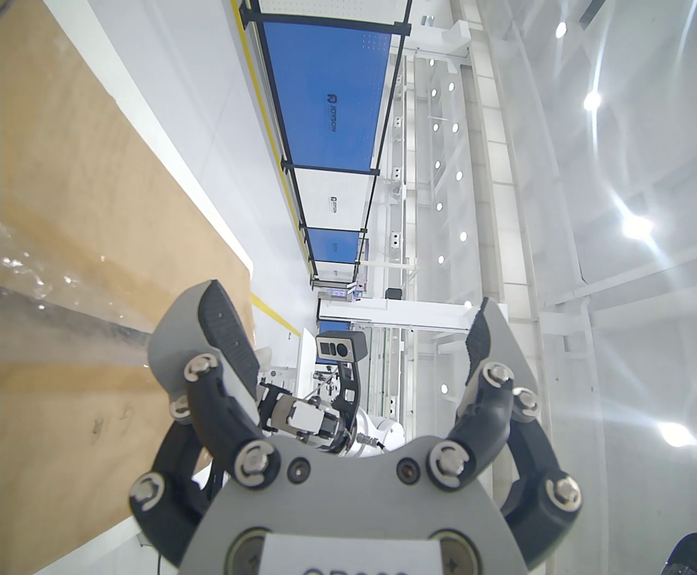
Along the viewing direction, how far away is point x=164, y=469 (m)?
0.067

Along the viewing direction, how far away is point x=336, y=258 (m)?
5.329

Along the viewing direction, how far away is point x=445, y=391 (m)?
7.326

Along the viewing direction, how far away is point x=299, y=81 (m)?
2.111

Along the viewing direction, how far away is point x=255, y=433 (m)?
0.069

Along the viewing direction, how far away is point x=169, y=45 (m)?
1.072

